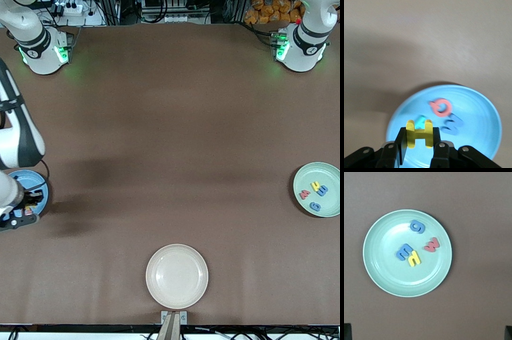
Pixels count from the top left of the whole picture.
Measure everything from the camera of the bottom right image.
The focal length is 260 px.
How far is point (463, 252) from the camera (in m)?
0.61
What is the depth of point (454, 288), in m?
0.62
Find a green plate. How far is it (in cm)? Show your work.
Pixel: (379, 271)
Edge pixels: (363, 253), (452, 253)
Span in pixels = 452 - 363 = 89 px
True span ≈ 20.1 cm
Depth = focal length * true span / span in pixels = 260 * 20.1 / 89 = 58.7 cm
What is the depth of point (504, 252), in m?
0.61
